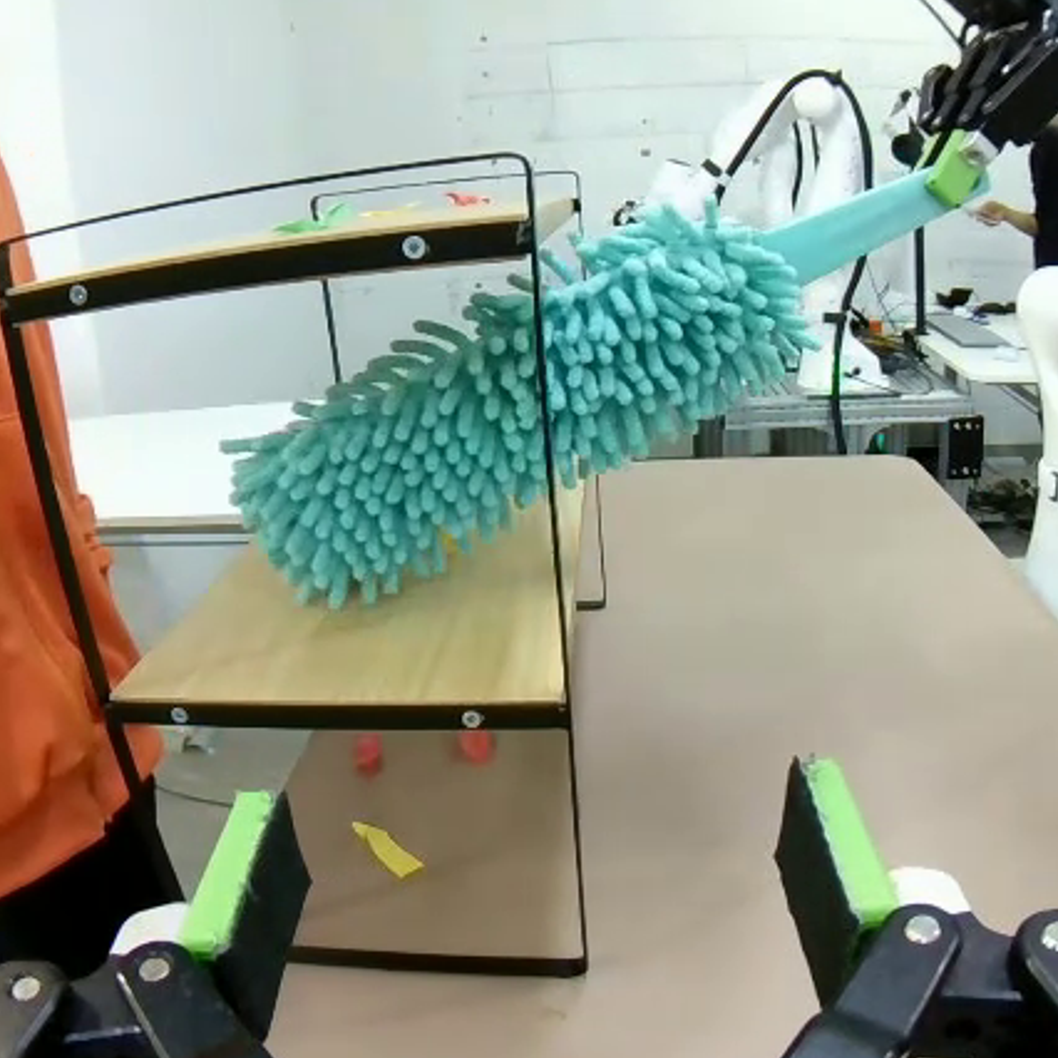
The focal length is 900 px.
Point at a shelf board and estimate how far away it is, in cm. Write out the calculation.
Position in the image: (470, 637)
Endpoints: (129, 673), (553, 608)
Size in pixels = sqrt((553 - 129)^2 + (673 - 608)^2) = 429 px
Actual size: about 19.8 cm
Depth = focal length * actual size / size in pixels = 900 * 19.8 / 429 = 41.5 cm
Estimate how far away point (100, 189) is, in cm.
189.0
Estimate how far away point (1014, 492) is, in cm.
304.8
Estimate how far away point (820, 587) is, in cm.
74.7
